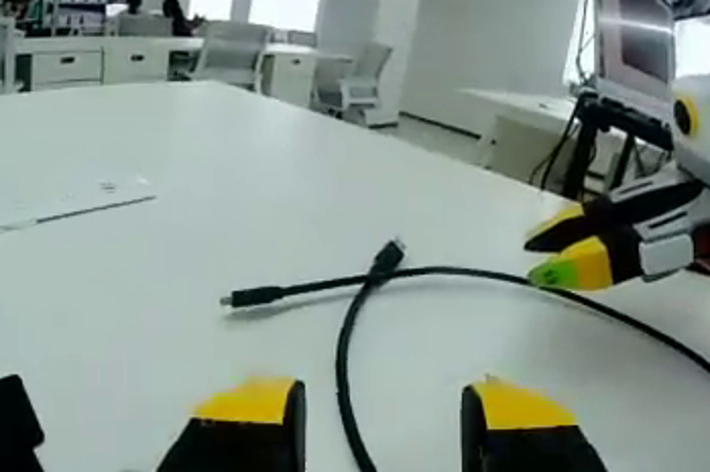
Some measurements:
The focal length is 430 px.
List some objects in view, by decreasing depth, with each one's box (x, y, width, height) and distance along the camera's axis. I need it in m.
office chair: [315, 43, 78, 79]; 3.255 m
white drawer cabinet: [262, 53, 55, 55]; 2.833 m
office chair: [187, 22, 86, 70]; 2.333 m
white desk: [462, 90, 163, 101]; 2.296 m
white desk: [16, 37, 336, 69]; 1.610 m
white drawer cabinet: [31, 51, 73, 39]; 1.569 m

